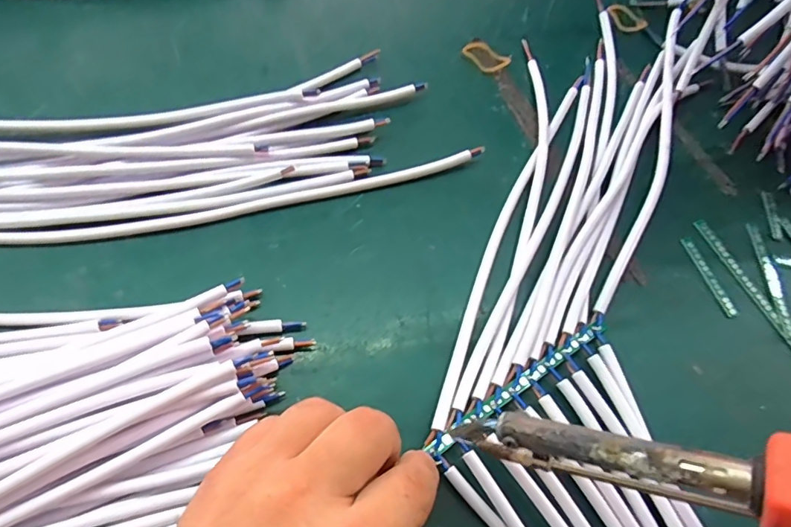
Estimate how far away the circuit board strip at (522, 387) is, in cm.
25.8
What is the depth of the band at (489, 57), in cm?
37.9
